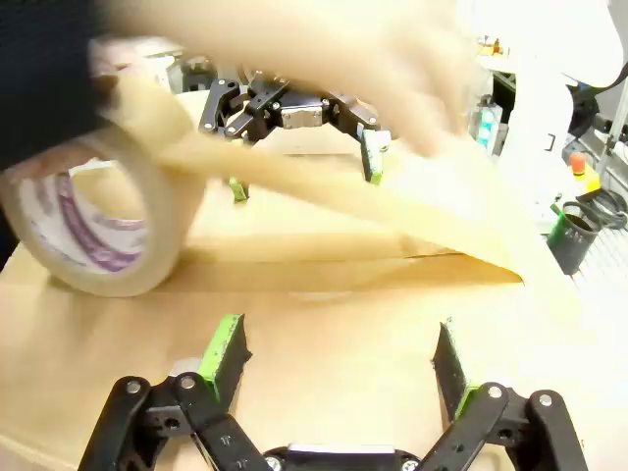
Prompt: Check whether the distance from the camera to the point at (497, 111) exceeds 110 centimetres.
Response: Yes.

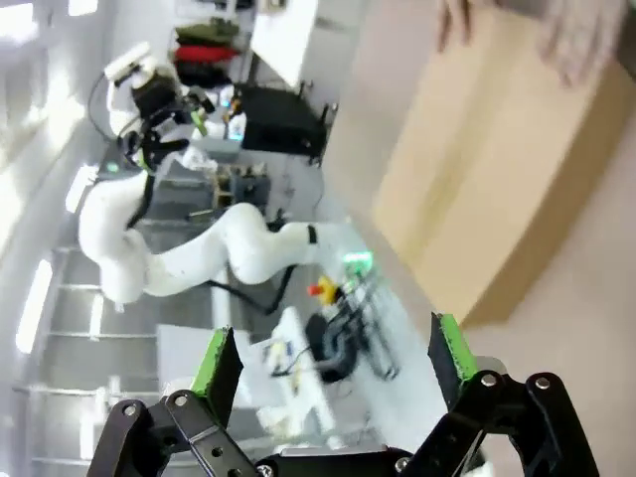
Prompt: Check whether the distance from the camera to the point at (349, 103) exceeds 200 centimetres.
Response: No.

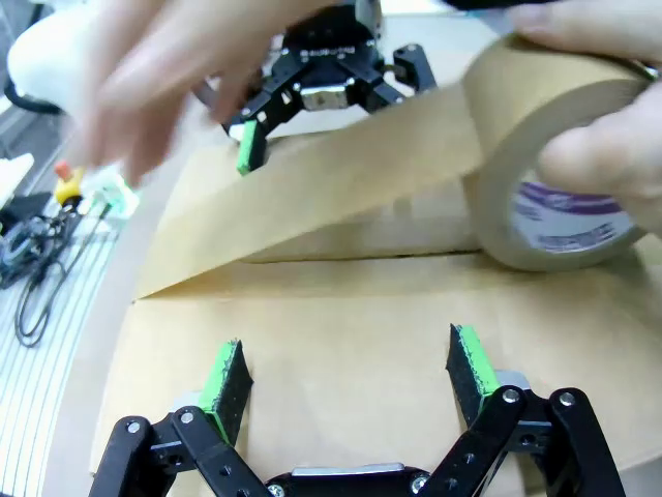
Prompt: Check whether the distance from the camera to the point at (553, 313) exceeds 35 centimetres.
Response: No.

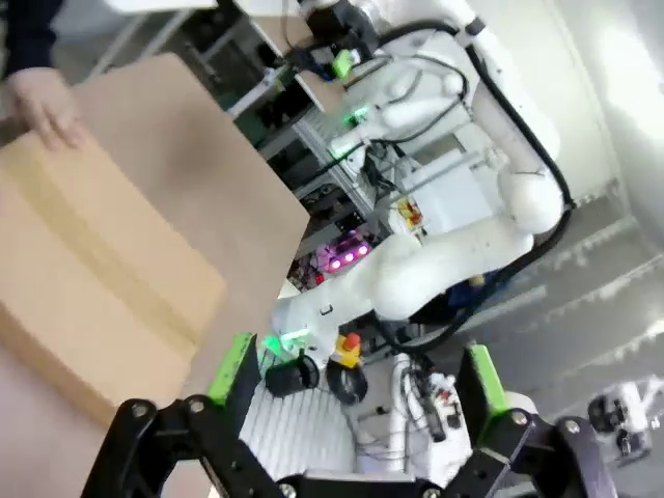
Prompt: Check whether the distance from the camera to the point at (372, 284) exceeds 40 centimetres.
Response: Yes.

